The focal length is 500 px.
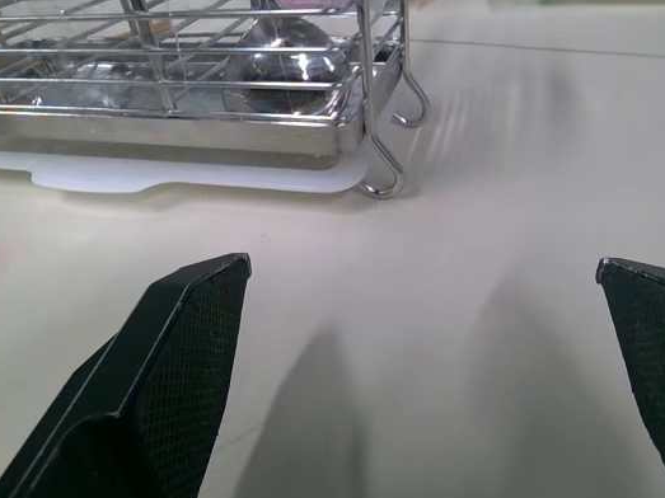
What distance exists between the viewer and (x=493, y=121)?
0.659ft

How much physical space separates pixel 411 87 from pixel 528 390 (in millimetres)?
167

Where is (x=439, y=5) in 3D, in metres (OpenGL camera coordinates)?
(0.073, 0.167, -0.340)

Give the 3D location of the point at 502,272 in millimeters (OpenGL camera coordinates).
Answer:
(45, -6, -131)

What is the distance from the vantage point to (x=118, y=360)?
6.4 cm

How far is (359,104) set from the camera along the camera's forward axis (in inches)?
6.68

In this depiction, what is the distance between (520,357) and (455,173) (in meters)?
0.08

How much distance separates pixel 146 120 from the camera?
175mm

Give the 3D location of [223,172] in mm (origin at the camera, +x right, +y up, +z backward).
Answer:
(-39, 27, -179)

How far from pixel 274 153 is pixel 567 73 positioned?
14.9 cm

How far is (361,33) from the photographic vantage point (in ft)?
0.52

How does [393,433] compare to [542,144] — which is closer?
[393,433]

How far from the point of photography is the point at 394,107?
222mm

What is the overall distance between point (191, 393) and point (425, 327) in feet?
0.21

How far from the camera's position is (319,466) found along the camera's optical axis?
3.82 inches

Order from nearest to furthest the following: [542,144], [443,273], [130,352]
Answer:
[130,352] < [443,273] < [542,144]

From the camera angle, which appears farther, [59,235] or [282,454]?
[59,235]

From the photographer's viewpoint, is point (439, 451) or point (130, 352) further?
point (439, 451)

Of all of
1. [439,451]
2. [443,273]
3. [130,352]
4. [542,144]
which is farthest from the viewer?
[542,144]

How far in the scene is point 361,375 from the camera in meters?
0.11

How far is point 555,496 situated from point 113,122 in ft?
0.57

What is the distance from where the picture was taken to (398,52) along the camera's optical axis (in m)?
0.21

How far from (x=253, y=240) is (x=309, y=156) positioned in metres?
0.04
